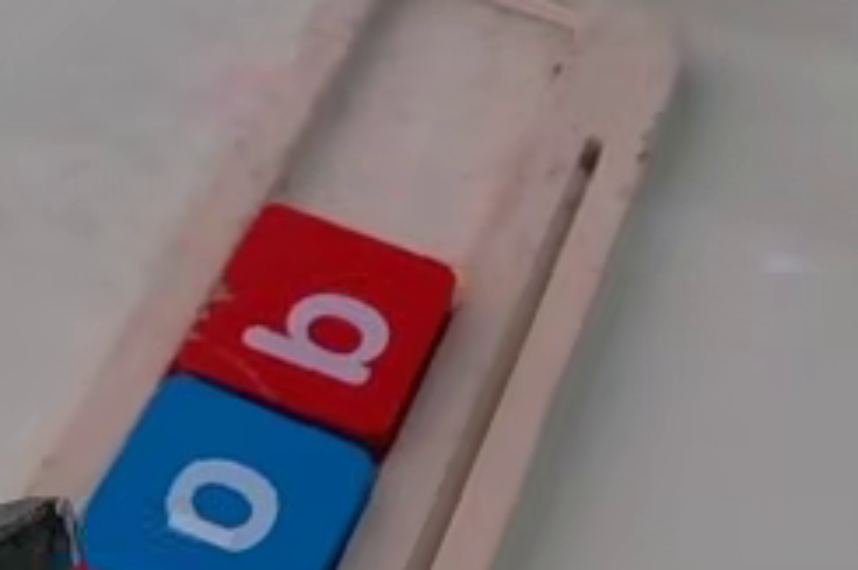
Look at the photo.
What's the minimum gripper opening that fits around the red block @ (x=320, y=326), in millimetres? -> 32 mm
